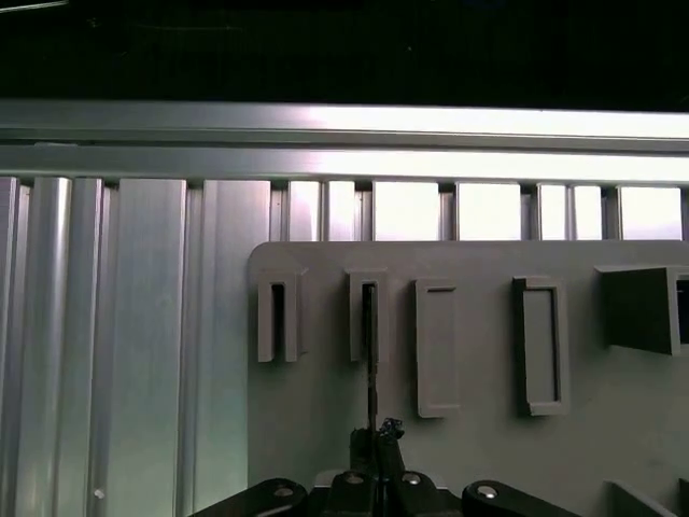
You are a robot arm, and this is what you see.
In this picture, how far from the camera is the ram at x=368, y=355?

6.6 in

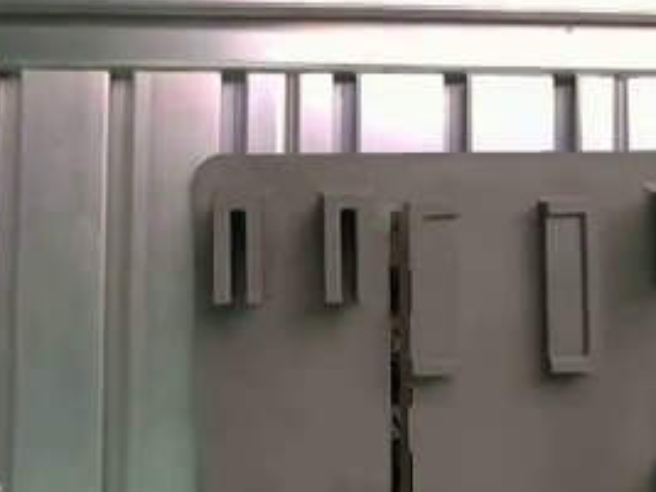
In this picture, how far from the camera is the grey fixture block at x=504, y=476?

13.5 in

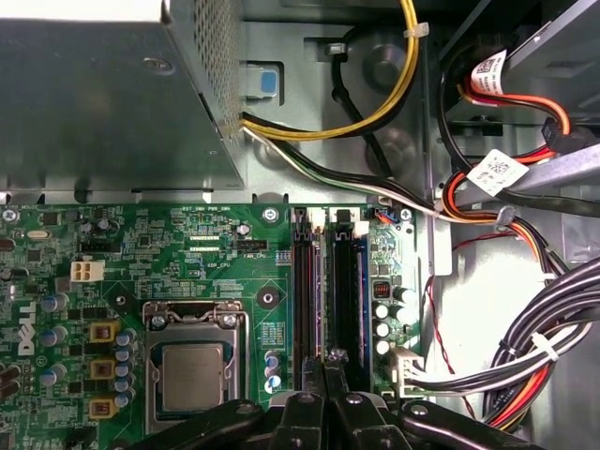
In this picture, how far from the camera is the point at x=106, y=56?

2.6 in

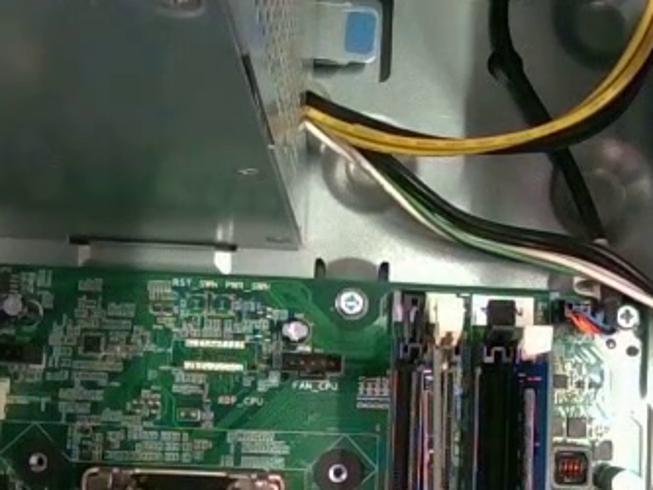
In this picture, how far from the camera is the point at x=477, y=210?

8.4 in

